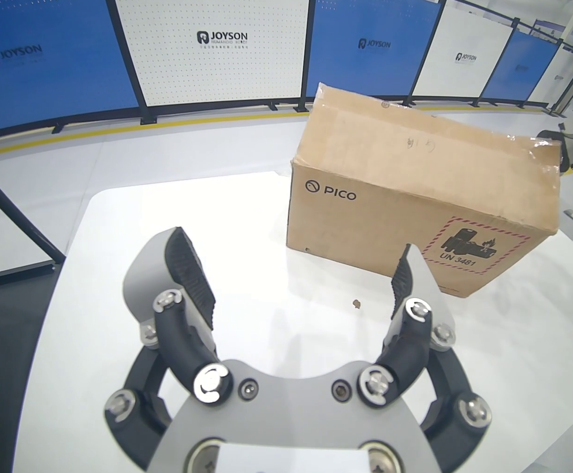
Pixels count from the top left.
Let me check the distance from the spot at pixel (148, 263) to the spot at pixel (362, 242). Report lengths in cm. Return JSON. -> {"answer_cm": 28.4}
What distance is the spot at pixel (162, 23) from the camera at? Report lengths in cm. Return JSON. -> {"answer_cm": 155.3}
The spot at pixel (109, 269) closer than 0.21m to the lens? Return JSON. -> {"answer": false}
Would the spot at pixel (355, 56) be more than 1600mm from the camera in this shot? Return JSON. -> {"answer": true}
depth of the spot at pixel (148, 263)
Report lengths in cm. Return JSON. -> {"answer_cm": 8.3}
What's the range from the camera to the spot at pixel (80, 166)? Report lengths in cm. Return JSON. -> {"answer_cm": 151.1}
